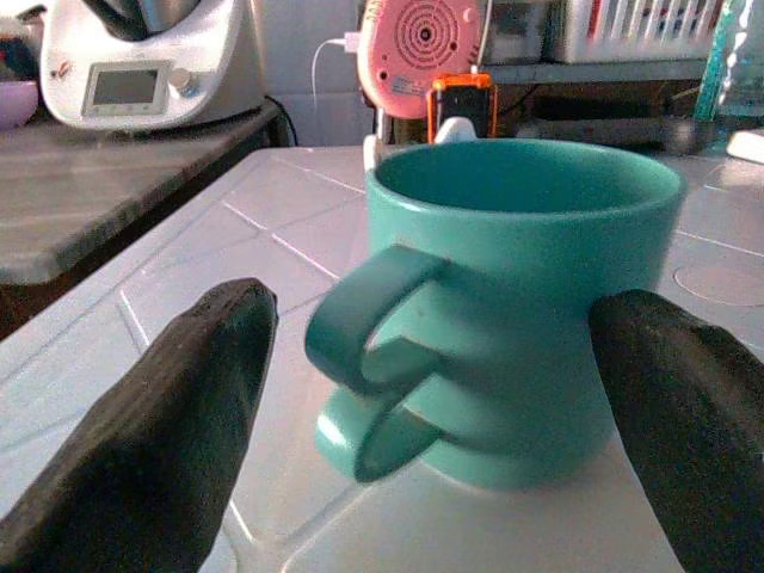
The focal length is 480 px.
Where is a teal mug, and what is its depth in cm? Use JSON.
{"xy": [499, 235], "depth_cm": 9.8}
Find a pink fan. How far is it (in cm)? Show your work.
Location: (414, 41)
Edges: (358, 59), (475, 59)
Size in the image = 475 - 358 = 117 px
True size: about 13.0 cm
Depth = focal length * true size / size in the image = 480 * 13.0 / 117 = 53.3 cm
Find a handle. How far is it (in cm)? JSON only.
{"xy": [370, 436], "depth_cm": 10.4}
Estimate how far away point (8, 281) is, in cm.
33.2
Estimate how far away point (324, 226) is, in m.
0.363
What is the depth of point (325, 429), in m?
0.106
